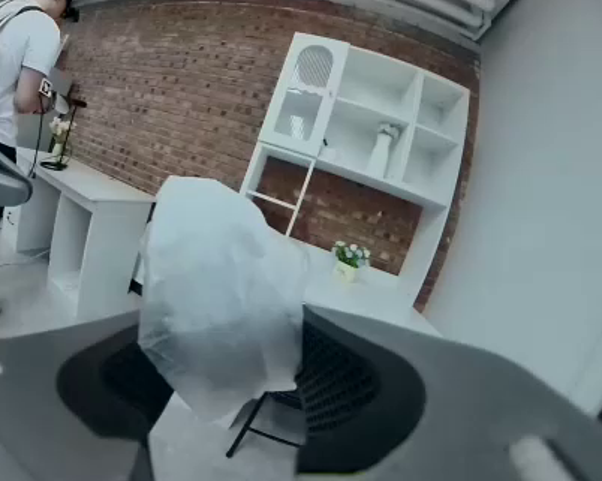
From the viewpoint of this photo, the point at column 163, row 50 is 113 cm away.
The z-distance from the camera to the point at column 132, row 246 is 117 cm.
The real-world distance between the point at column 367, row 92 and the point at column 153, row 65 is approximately 159 cm.
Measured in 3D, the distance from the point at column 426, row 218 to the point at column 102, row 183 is 192 cm.
